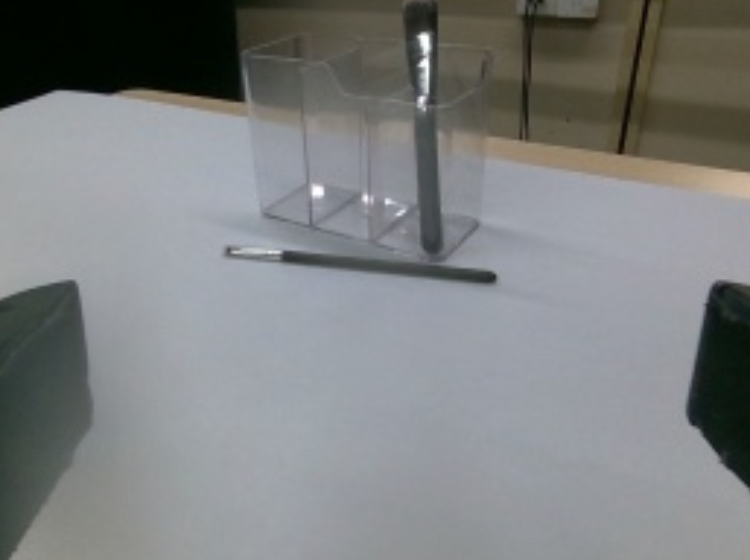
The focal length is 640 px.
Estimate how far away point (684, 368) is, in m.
0.255
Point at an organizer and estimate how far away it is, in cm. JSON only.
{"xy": [331, 94], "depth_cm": 32.5}
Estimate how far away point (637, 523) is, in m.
0.195
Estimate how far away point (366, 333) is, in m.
0.288
